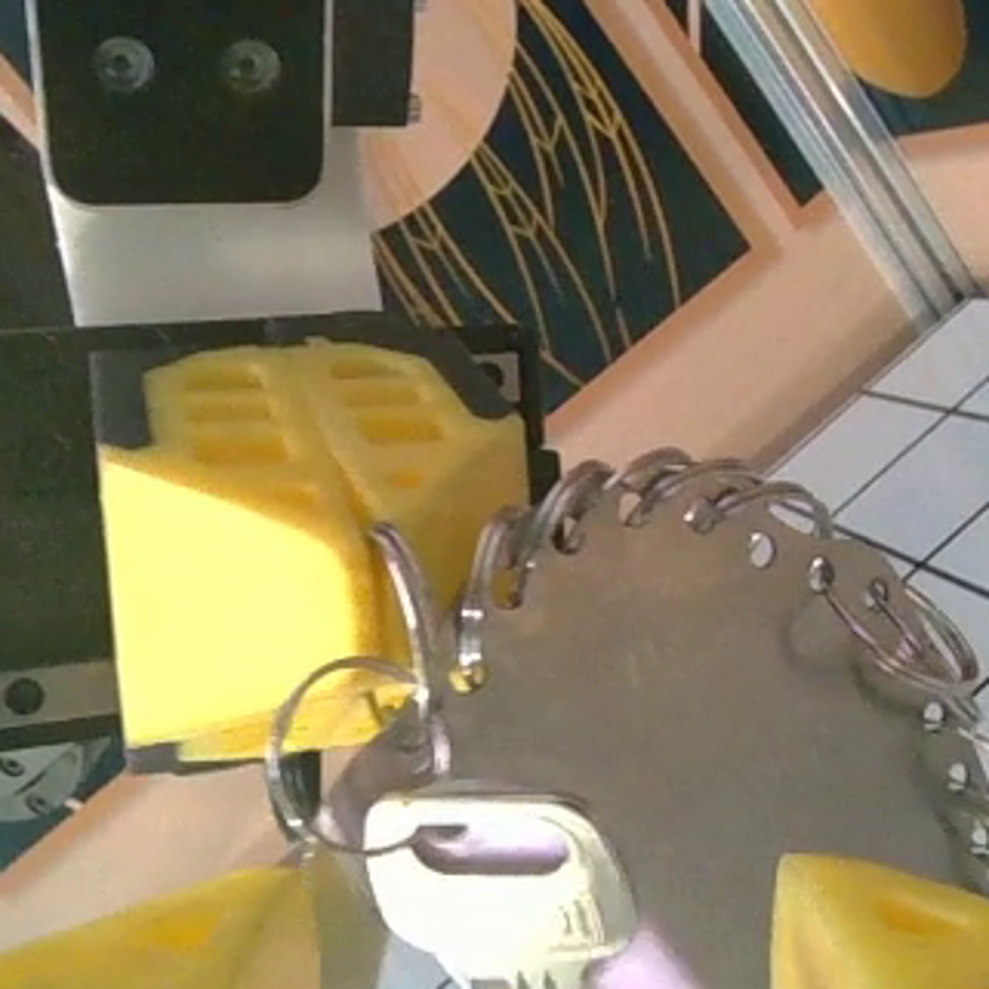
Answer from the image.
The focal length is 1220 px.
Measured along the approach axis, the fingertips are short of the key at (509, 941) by 0.015 meters.
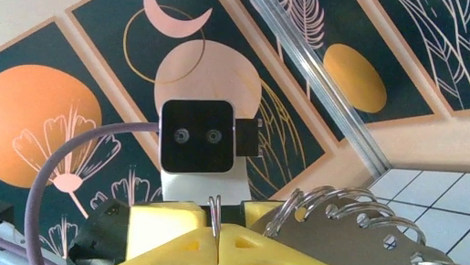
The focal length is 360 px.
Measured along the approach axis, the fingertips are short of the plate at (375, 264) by 0.019 meters.
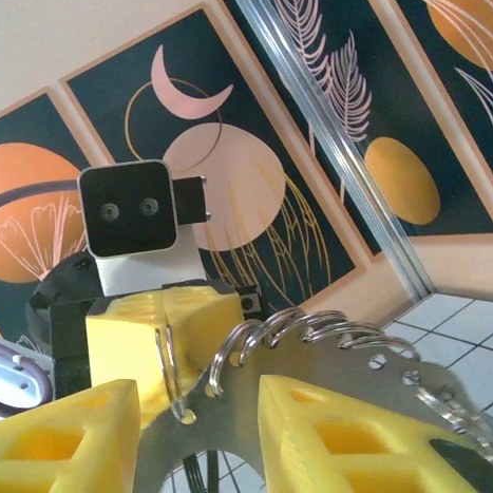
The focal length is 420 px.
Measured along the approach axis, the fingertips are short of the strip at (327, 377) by 0.015 meters.
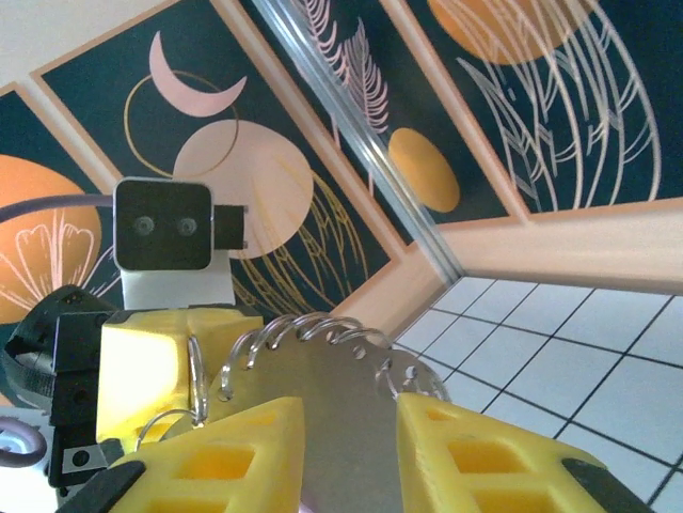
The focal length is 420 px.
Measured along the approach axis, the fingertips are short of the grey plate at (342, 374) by 0.034 meters.
